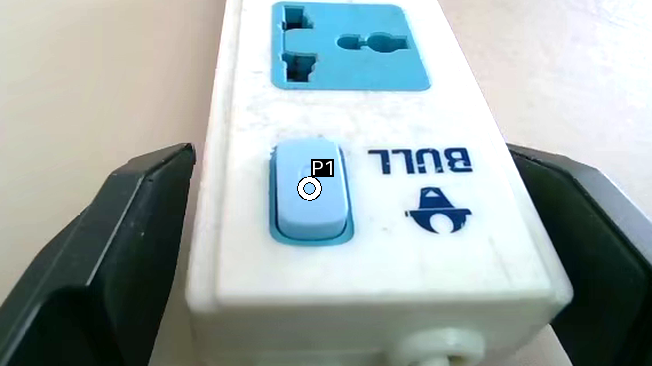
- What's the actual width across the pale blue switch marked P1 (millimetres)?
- A gripper closing on the pale blue switch marked P1 needs an opening of about 12 mm.
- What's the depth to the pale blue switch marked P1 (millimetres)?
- In camera coordinates, the pale blue switch marked P1 has a depth of 70 mm.
